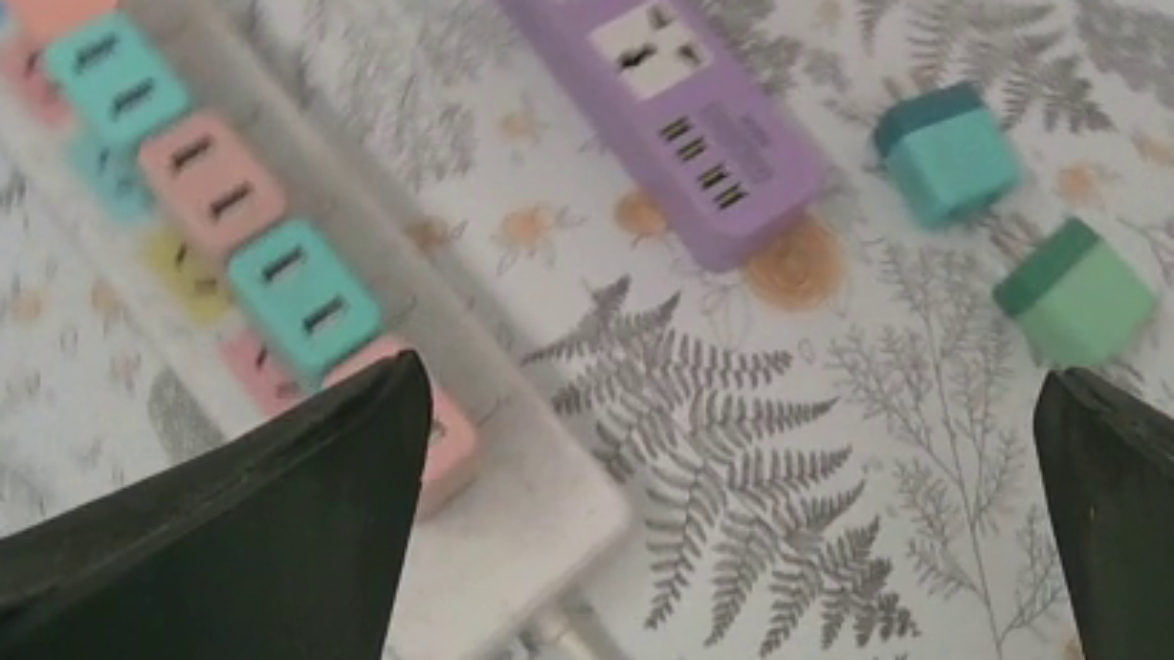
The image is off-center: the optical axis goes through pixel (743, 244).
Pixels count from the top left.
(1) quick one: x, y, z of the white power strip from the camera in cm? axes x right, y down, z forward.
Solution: (-6.7, 8.7, 32.8)
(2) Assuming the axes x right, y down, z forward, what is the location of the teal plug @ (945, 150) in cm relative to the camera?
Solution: (7.6, -3.6, 42.5)
